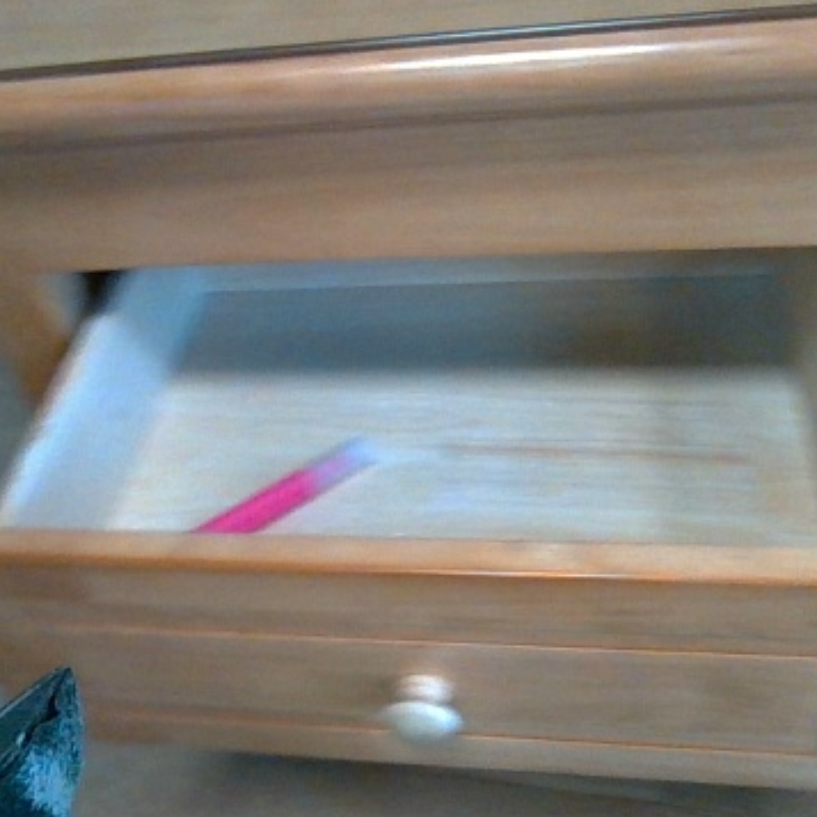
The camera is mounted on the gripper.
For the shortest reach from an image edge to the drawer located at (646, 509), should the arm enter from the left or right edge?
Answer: Right.
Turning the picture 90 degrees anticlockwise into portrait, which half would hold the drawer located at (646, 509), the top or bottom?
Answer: Top.
